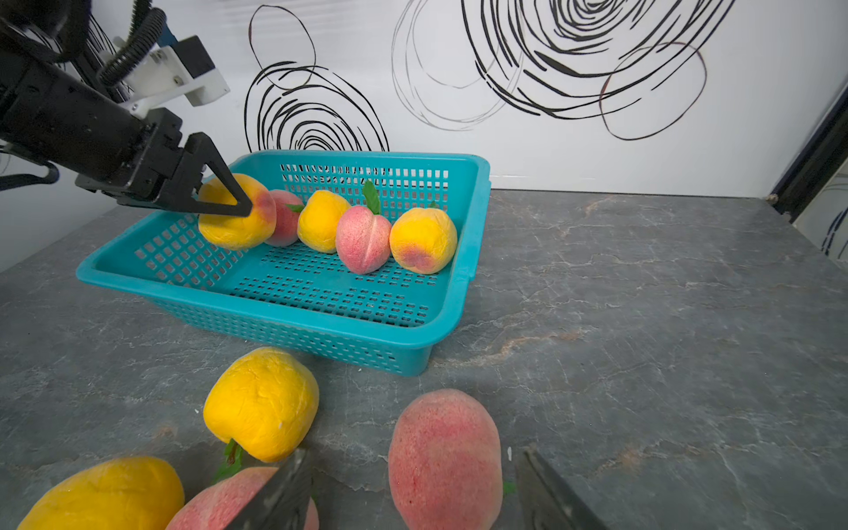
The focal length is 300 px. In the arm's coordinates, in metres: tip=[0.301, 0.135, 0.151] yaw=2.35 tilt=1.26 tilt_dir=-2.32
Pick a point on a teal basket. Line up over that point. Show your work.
Teal basket: at (351, 321)
Where the gripper would land: (446, 498)
Error right in the picture ~ -0.054 m
Error up in the picture ~ 0.082 m
Picture right, in the arm's axes = (cos(yaw), sin(yaw)) = (cos(2.35), sin(2.35)) = (-0.703, 0.711)
Picture up, in the arm's axes = (-sin(yaw), cos(yaw)) = (-0.711, -0.703)
Move = error right * picture right + error up * picture up = -0.054 * (-0.703, 0.711) + 0.082 * (-0.711, -0.703) = (-0.020, -0.096) m
Target = tip + move = (0.301, 0.135) + (-0.020, -0.096) = (0.281, 0.039) m
Length of the move = sqrt((-0.020)**2 + (-0.096)**2) = 0.098 m
Lined up before moving (within 0.02 m)? 0.098 >= 0.02, so no
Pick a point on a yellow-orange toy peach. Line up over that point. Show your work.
Yellow-orange toy peach: at (231, 232)
Where the gripper would land: (446, 498)
Error right in the picture ~ -0.214 m
Error up in the picture ~ 0.214 m
Picture right, in the arm's axes = (cos(yaw), sin(yaw)) = (cos(2.35), sin(2.35)) = (-0.703, 0.711)
Picture up, in the arm's axes = (-sin(yaw), cos(yaw)) = (-0.711, -0.703)
Move = error right * picture right + error up * picture up = -0.214 * (-0.703, 0.711) + 0.214 * (-0.711, -0.703) = (-0.002, -0.303) m
Target = tip + move = (0.301, 0.135) + (-0.002, -0.303) = (0.299, -0.168) m
Length of the move = sqrt((-0.002)**2 + (-0.303)**2) = 0.303 m
Lined up before moving (within 0.02 m)? 0.303 >= 0.02, so no
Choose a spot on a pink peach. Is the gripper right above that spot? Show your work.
Pink peach: at (363, 229)
Where the gripper would land: (446, 498)
Error right in the picture ~ -0.078 m
Error up in the picture ~ 0.231 m
Picture right, in the arm's axes = (cos(yaw), sin(yaw)) = (cos(2.35), sin(2.35)) = (-0.703, 0.711)
Picture up, in the arm's axes = (-sin(yaw), cos(yaw)) = (-0.711, -0.703)
Move = error right * picture right + error up * picture up = -0.078 * (-0.703, 0.711) + 0.231 * (-0.711, -0.703) = (-0.109, -0.218) m
Target = tip + move = (0.301, 0.135) + (-0.109, -0.218) = (0.192, -0.083) m
Length of the move = sqrt((-0.109)**2 + (-0.218)**2) = 0.244 m
Lined up (within 0.02 m)? 0.244 >= 0.02, so no
